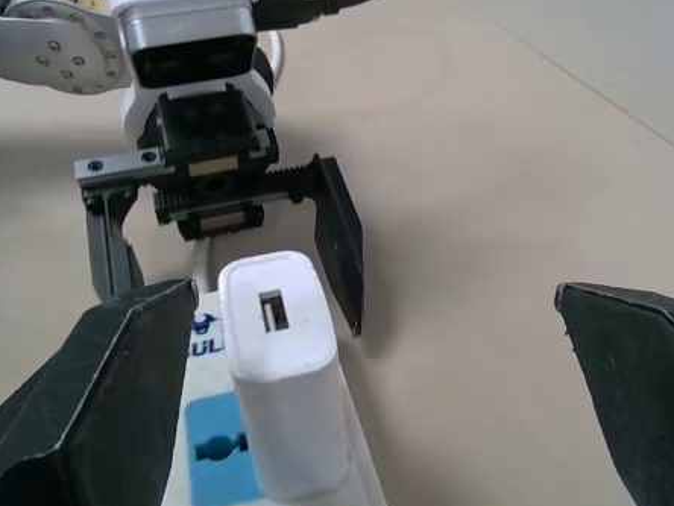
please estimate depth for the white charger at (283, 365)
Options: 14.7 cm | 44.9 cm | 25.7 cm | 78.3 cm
14.7 cm
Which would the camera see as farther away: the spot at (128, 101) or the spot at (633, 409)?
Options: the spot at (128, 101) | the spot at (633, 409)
the spot at (128, 101)
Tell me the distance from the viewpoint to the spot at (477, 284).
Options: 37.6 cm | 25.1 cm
25.1 cm
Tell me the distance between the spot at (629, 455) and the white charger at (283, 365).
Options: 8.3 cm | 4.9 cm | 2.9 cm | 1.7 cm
8.3 cm
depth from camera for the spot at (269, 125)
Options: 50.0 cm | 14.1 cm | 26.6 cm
26.6 cm
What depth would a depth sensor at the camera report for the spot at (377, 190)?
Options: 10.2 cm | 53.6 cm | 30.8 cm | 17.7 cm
30.8 cm
